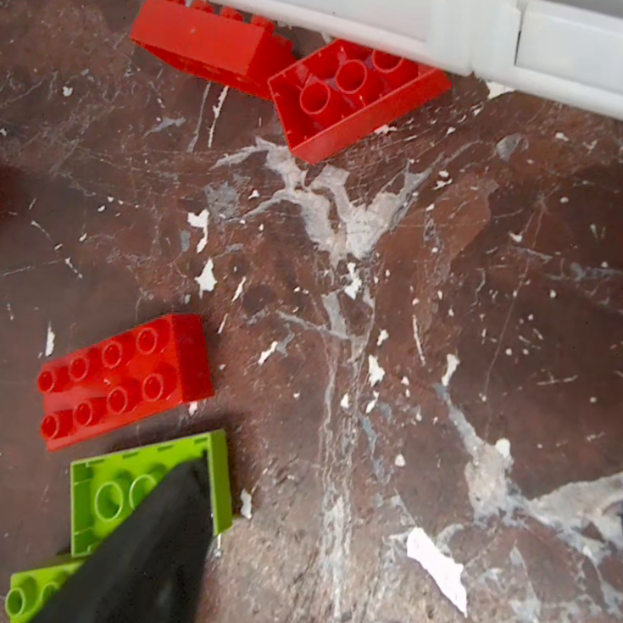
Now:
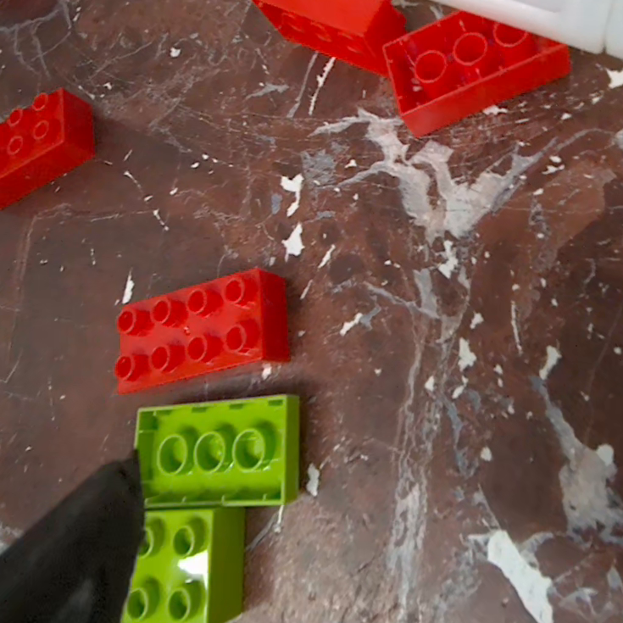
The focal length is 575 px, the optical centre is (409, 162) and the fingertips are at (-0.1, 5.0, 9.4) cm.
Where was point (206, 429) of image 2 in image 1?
[139, 472]
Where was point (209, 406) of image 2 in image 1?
[139, 451]
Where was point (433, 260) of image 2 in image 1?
[339, 283]
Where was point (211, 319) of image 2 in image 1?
[129, 369]
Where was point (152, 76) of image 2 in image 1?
[47, 118]
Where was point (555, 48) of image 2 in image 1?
[430, 72]
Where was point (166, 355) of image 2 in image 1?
[89, 410]
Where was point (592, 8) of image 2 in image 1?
[454, 37]
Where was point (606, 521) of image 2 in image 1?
[507, 507]
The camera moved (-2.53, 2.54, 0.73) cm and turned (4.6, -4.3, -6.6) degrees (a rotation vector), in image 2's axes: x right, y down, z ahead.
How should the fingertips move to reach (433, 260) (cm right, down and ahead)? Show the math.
Same point in image 1: (339, 283)
Lens distortion: small
With the camera's turn undone = (339, 283) rotated by (-4.6, 4.3, 6.6) degrees = (365, 324)
Shift in x = 365 - 433 = -68 px
Pixels from centre = 365 - 409 = -44 px
Depth = (focal length * move right - pixels from centre * move ahead) / shift = (575 * (-2.53) - (-44) * 0.73) / (-68) = (-1454.75 - (-32.12)) / (-68) = -1422.63 / (-68) = 20.9 cm
Right of the camera ≈ 0.9 cm
Down from the camera ≈ 3.3 cm
From the fingertips = (right, down, depth) - fingertips = (0.9, 3.3, 20.9) - (-0.1, 5.0, 9.4) = (1.0, -1.7, 11.5) cm
Would the fingertips close on that exact spot? no
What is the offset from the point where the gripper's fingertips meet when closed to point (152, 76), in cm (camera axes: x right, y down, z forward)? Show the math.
Same point in image 1: (47, 118)
Lens distortion: small
With the camera's turn undone = (47, 118) rotated by (-4.6, 4.3, 6.6) degrees = (111, 128)
Shift in y = 128 - 76 = 52 px
Pixels from centre = 128 - 162 = -34 px
Depth = (focal length * move down - pixels from centre * move ahead) / shift = (575 * 2.54 - (-34) * 0.73) / 52 = (1460.5 - (-24.82)) / 52 = 1485.32 / 52 = 28.6 cm
Right of the camera ≈ -12.7 cm
Down from the camera ≈ -4.0 cm
From the fingertips = (right, down, depth) - fingertips = (-12.7, -4.0, 28.6) - (-0.1, 5.0, 9.4) = (-12.6, -9.0, 19.2) cm
Would the fingertips close on that exact spot? no
